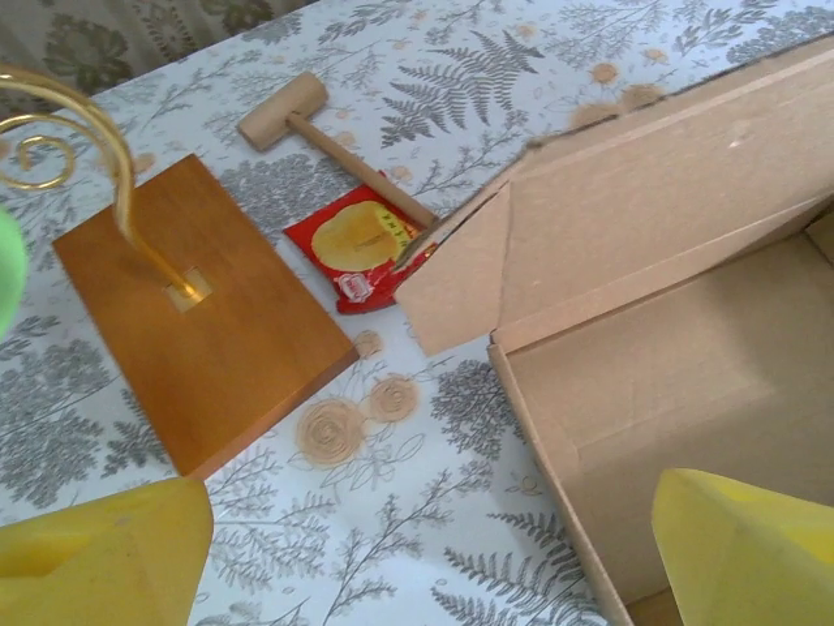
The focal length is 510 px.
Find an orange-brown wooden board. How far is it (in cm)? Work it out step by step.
Pixel: (196, 313)
Endpoints: (119, 367), (275, 251)
Span in pixels = √((275 − 119)² + (367 − 251)²) = 194 px
Real span ≈ 11.8 cm
Distance from the camera = focal length × real span ÷ span in pixels = 510 × 11.8 ÷ 194 = 31.0 cm
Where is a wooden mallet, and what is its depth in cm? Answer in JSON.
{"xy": [284, 112], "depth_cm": 38.4}
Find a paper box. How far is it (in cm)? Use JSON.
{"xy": [665, 339], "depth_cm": 29.3}
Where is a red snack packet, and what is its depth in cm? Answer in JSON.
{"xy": [365, 241], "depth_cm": 32.6}
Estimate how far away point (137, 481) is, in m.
0.296
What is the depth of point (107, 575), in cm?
6.7
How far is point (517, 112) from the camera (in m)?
0.390
